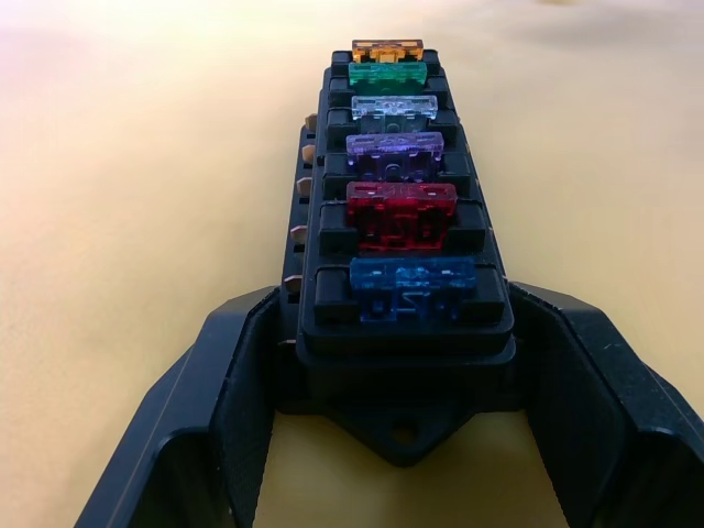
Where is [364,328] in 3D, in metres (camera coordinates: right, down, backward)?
(0.002, 0.011, -0.072)

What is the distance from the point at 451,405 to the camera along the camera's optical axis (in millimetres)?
78

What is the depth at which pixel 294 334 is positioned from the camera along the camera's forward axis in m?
0.09

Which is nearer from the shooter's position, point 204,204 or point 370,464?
point 370,464

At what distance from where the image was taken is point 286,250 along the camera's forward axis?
0.341 feet

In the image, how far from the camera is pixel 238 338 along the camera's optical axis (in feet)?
0.23

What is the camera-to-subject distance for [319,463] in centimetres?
8.5

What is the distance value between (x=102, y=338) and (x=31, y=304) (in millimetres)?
25

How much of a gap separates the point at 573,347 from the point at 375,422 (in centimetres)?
3.5

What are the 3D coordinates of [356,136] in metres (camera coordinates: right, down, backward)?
(0.001, -0.030, -0.101)

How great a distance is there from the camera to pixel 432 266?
7.5 centimetres

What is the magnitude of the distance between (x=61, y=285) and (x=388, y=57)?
114mm

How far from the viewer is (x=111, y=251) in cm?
12.3

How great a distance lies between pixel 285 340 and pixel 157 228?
0.07m

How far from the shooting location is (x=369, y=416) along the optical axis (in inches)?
3.04

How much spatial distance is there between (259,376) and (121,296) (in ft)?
0.20

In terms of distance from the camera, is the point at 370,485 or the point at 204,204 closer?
the point at 370,485

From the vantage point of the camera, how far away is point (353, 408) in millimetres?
78

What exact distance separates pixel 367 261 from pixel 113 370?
0.07 meters

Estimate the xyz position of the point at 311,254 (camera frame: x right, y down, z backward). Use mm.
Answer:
(-8, -2, -86)

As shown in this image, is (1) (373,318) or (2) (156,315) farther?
(2) (156,315)
